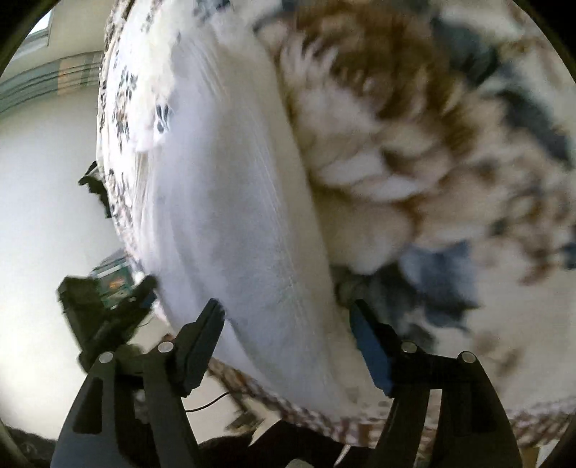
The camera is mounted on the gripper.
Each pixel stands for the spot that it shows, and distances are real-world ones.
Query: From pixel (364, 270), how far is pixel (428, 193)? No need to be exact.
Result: 2 inches.
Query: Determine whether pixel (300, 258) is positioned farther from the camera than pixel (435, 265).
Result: Yes.
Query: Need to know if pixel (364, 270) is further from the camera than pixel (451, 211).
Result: Yes.
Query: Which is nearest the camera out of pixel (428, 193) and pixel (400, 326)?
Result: Pixel (428, 193).
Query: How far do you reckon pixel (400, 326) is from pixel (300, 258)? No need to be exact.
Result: 3 inches.
